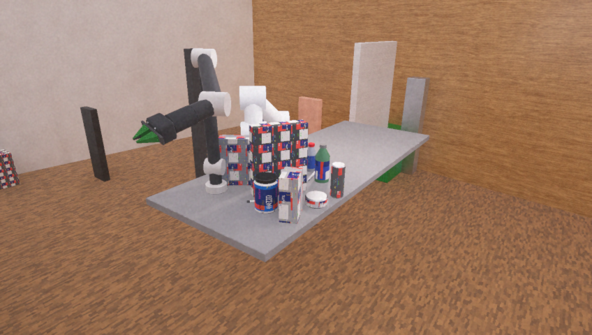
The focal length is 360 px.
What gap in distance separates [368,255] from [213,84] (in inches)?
70.90

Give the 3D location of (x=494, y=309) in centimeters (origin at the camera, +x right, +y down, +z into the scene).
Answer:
(110.1, 78.8, 197.4)

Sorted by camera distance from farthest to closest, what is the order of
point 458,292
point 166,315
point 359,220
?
point 359,220 → point 458,292 → point 166,315

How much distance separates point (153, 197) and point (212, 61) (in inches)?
22.21

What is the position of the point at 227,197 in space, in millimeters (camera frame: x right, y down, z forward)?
(-266, 115, 1378)

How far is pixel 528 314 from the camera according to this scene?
6.377 feet

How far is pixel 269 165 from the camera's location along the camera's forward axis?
1.34 meters

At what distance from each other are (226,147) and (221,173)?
111 millimetres

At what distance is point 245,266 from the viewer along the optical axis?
2289 mm

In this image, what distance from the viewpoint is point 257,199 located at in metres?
1.24

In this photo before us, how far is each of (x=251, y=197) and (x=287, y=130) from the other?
0.30 m

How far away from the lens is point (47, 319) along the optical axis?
6.088 ft

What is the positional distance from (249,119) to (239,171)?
10.90 inches

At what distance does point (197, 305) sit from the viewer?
1.97 meters

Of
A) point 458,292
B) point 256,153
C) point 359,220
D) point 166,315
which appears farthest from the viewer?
point 359,220

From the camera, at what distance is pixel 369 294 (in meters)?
2.07

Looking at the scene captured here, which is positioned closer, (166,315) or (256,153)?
(256,153)

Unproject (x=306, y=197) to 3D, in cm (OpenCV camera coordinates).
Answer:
(4.0, 11.2, 130.9)

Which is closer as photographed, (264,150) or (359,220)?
(264,150)

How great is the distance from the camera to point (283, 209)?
1185 millimetres

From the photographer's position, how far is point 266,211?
1251mm

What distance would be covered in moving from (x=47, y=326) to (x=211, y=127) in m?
1.45
